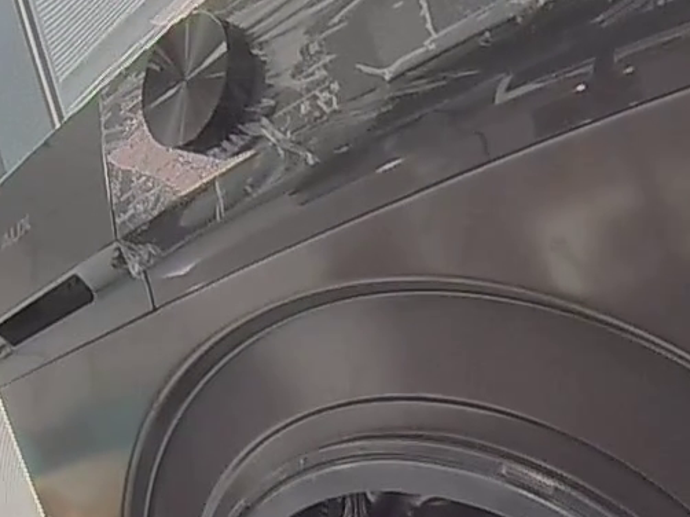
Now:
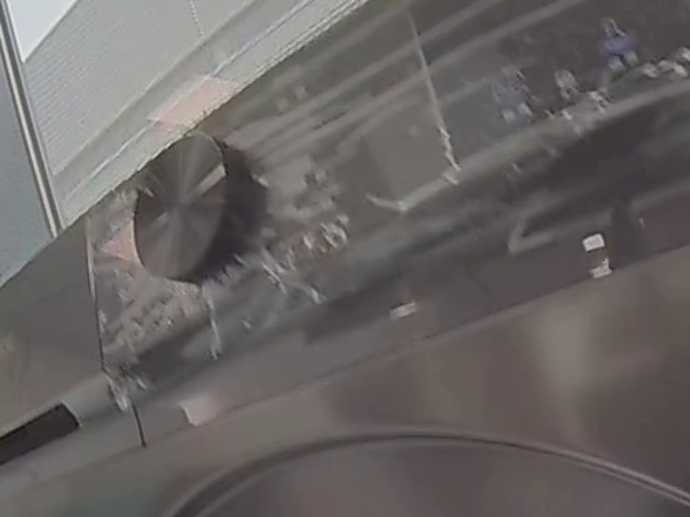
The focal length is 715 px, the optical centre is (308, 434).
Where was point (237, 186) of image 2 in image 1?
[237, 60]
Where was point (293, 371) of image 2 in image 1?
[292, 230]
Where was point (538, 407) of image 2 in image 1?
[511, 256]
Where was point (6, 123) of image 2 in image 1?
[9, 27]
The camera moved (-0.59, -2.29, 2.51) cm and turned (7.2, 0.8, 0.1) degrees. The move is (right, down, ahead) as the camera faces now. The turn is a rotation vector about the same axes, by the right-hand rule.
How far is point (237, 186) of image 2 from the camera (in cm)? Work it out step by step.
Same point in image 1: (237, 60)
Lens distortion: too large to triangulate
Depth by eye ≈ 26.7 cm
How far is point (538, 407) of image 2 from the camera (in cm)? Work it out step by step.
Same point in image 1: (511, 256)
Lens distortion: too large to triangulate
Depth by eye ≈ 22.0 cm
